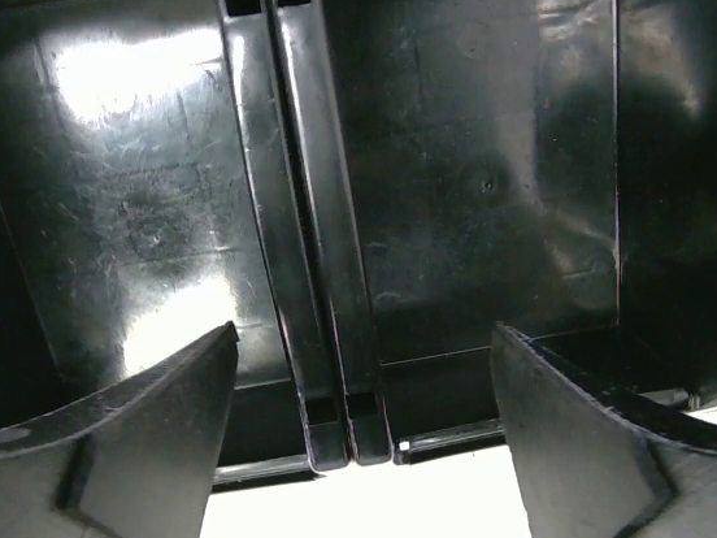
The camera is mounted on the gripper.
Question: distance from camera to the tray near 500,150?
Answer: ~18.2cm

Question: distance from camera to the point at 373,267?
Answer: ~19.2cm

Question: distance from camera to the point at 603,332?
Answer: ~20.3cm

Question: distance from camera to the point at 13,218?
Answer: ~18.1cm

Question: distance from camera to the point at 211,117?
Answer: ~17.5cm

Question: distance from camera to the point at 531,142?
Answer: ~18.2cm

